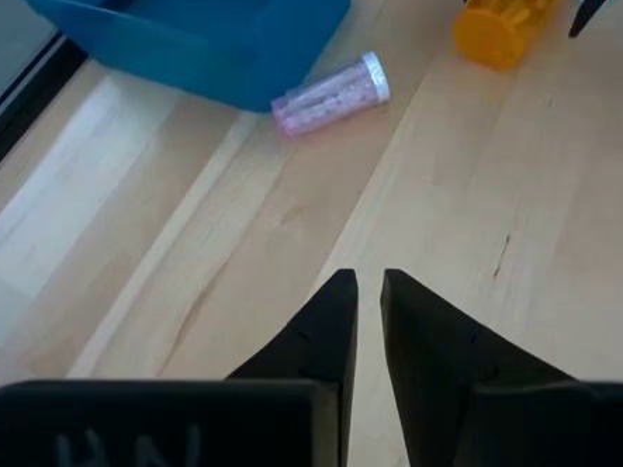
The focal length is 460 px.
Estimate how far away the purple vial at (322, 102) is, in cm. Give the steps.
Real size ≈ 6.4 cm
Edge pixels: (278, 125), (384, 72)
Size in the image = √((384 − 278)² + (125 − 72)²) = 119 px
Distance = focal length × real size ÷ size in the image = 460 × 6.4 ÷ 119 = 24.7 cm
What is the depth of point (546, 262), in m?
0.202
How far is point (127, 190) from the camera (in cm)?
27.0
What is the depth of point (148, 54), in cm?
26.5
